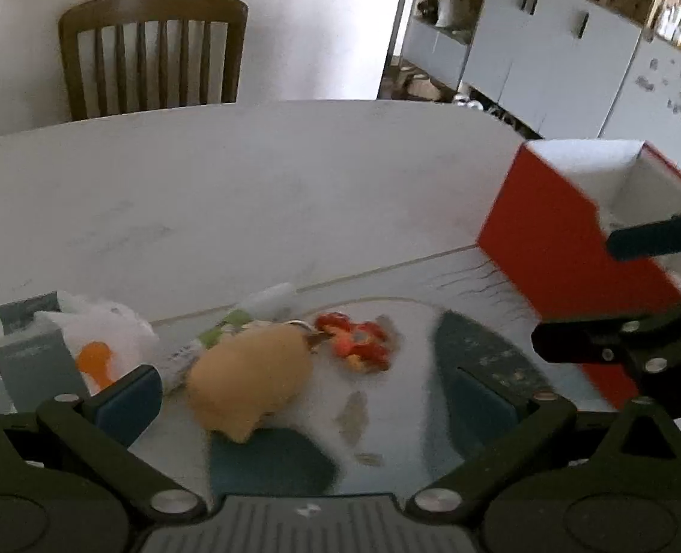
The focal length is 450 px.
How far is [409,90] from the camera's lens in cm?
264.2

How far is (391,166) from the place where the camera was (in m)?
0.48

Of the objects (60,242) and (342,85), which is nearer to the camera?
(60,242)

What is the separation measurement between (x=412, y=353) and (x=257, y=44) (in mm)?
1077

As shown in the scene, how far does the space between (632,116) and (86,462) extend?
87.98 inches

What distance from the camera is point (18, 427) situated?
0.08m

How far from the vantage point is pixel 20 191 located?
340 mm

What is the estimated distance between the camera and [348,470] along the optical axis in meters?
0.24

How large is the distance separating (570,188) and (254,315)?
0.25m

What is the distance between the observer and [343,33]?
1186mm

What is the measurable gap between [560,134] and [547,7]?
0.68m

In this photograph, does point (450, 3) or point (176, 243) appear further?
point (450, 3)

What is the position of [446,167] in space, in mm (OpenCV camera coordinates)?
(124, -125, 504)

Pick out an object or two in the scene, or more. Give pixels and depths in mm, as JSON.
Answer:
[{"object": "orange-red charm", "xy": [355, 342], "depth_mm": 288}, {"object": "tan plush toy", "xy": [252, 378], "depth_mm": 228}, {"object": "wooden chair", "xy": [153, 51], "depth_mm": 955}, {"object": "red box", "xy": [561, 246], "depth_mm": 324}]

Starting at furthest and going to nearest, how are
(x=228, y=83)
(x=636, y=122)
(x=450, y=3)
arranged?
(x=450, y=3) > (x=636, y=122) > (x=228, y=83)

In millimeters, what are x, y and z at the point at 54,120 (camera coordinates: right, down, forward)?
(-740, -407, 952)

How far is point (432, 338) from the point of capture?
12.68 inches

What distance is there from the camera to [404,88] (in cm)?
265.8
